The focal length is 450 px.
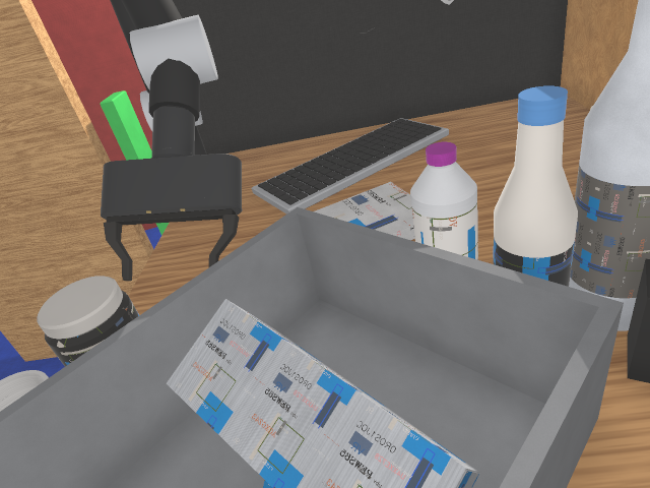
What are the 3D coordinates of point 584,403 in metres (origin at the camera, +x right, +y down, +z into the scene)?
(0.156, 0.095, 0.273)

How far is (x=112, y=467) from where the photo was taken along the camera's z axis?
38.1cm

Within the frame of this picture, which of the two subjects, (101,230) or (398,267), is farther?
(101,230)

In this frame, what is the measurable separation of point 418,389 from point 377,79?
27.25 inches

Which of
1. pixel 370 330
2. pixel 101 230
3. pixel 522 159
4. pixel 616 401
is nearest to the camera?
pixel 522 159

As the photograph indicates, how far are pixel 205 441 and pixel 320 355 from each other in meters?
0.13

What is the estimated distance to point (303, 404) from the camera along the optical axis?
287 mm

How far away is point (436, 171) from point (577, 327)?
0.20 metres

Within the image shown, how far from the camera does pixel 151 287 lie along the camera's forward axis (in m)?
0.63

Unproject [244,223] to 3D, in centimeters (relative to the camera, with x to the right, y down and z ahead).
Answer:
(-12.9, -3.3, 72.6)

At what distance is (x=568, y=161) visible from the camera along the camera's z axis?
687 millimetres

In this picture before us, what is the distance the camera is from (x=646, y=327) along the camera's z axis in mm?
340

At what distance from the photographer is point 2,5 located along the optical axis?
4.087 ft

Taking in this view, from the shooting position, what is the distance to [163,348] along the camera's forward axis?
388 mm

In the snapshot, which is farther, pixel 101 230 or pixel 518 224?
pixel 101 230

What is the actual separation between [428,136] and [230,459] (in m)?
0.65

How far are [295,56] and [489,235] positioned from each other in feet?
1.80

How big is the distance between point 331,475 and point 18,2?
1.51 meters

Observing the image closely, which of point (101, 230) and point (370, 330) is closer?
point (370, 330)

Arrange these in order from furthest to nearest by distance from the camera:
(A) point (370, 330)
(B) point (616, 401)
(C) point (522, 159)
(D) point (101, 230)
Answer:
(D) point (101, 230)
(A) point (370, 330)
(B) point (616, 401)
(C) point (522, 159)

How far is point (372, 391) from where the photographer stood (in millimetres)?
410

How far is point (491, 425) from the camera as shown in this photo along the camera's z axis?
0.36 meters

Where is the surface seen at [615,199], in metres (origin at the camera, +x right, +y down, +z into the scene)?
(0.224, -0.034, 0.350)
